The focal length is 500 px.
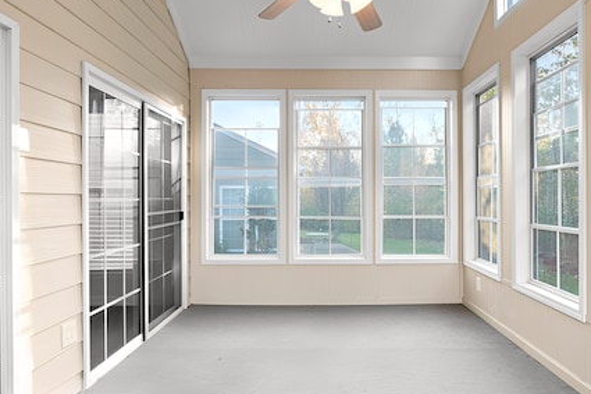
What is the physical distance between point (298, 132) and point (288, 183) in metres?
0.59

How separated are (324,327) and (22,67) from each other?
3.25 metres

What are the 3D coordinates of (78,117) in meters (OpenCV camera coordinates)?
(-1.33, -0.49, 3.19)

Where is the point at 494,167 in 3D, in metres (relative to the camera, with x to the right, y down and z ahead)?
(1.94, -0.28, 4.76)

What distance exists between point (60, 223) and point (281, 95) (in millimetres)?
3273

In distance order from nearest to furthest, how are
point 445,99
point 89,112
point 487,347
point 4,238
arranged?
point 4,238, point 89,112, point 487,347, point 445,99

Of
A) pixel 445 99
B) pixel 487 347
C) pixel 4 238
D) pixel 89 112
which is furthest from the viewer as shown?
pixel 445 99

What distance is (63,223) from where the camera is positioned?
3.02 meters

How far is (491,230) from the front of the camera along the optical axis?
15.8ft

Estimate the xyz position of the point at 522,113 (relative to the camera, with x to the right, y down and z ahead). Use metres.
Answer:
(1.86, -0.68, 4.01)

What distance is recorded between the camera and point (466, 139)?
543cm

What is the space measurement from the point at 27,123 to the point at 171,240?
2614 millimetres

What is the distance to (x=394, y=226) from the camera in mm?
5681

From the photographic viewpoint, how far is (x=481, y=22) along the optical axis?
493 cm

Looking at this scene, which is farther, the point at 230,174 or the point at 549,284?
the point at 230,174

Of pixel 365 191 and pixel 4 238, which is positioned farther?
pixel 365 191

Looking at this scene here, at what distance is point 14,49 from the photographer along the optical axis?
8.37 feet

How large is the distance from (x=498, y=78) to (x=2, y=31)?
3754 millimetres

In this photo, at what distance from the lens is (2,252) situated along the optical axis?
8.22ft

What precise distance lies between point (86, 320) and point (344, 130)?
346 centimetres

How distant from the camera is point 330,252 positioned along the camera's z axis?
5.77 meters

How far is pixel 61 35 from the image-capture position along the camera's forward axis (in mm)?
2988

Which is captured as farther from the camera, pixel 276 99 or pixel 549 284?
pixel 276 99
